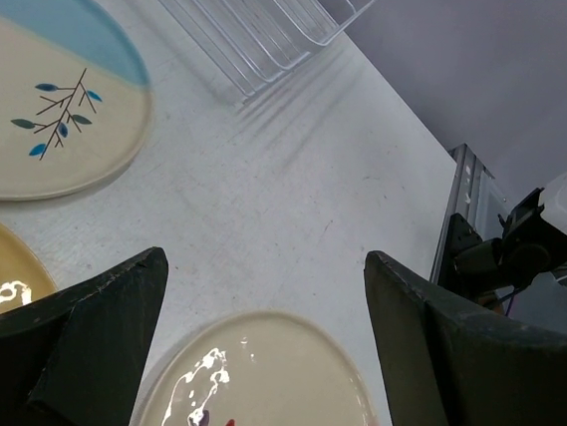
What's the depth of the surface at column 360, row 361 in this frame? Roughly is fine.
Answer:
14 inches.
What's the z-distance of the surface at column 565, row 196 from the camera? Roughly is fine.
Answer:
16 inches.
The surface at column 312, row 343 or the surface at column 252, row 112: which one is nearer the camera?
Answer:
The surface at column 312, row 343.
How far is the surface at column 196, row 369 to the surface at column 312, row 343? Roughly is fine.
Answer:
4 inches.
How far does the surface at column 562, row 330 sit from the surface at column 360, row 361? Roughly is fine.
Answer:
20 inches.
